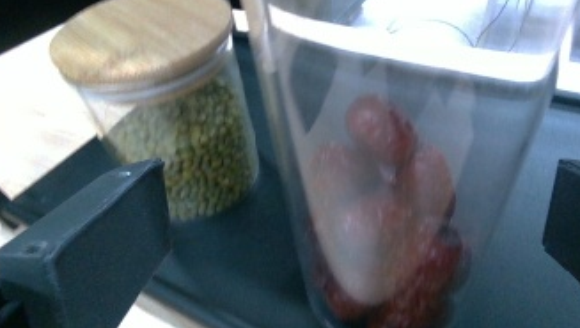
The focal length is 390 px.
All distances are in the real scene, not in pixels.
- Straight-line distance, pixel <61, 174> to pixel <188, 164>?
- 4.1 inches
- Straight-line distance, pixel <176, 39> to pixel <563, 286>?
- 6.8 inches
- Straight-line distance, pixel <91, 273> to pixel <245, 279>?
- 4.1 inches
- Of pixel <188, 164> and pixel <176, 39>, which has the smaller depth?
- pixel <176, 39>
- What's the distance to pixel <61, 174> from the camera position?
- 8.8 inches
